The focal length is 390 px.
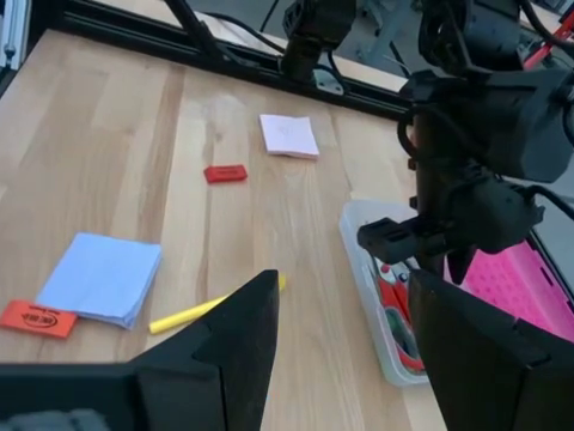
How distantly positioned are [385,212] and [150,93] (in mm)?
343

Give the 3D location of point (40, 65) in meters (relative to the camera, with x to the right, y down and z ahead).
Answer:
(-0.299, -0.182, 0.480)

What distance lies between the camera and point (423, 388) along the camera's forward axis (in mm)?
372

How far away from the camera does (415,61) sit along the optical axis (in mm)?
3167

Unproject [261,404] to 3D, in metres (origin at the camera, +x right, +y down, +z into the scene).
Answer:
(-0.006, 0.042, 0.085)

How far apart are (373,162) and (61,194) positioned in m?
0.415

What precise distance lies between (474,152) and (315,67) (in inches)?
15.87

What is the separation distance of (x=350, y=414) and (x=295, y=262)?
0.157m

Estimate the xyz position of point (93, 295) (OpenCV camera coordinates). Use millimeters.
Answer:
(-156, 64, 319)

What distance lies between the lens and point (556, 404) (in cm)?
5.0

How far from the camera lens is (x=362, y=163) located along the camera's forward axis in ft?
1.905

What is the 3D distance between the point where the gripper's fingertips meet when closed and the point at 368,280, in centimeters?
29.9

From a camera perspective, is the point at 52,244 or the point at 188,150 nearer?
the point at 52,244

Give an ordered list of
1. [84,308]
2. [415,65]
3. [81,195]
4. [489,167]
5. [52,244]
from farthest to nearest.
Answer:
1. [415,65]
2. [81,195]
3. [52,244]
4. [84,308]
5. [489,167]

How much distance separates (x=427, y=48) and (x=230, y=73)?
0.363 meters

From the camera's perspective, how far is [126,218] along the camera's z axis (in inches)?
15.17

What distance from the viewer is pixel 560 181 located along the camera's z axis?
9.001ft

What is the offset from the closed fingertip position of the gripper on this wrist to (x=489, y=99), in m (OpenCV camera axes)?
(0.131, -0.102, 0.163)

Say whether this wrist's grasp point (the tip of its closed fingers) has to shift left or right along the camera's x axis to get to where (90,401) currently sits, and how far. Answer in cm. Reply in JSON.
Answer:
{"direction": "left", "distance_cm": 3.4}

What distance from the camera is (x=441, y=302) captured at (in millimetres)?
83

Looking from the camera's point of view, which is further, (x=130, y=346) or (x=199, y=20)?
(x=199, y=20)

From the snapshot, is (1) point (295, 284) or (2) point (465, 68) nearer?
(2) point (465, 68)

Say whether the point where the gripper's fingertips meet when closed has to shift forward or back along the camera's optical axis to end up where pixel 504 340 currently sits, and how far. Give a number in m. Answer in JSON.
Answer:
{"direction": "back", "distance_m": 0.045}

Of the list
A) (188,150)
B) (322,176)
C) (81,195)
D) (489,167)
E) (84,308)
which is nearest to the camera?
(489,167)

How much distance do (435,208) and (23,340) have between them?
0.345 m

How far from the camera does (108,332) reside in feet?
1.028

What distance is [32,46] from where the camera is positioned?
49.5 centimetres
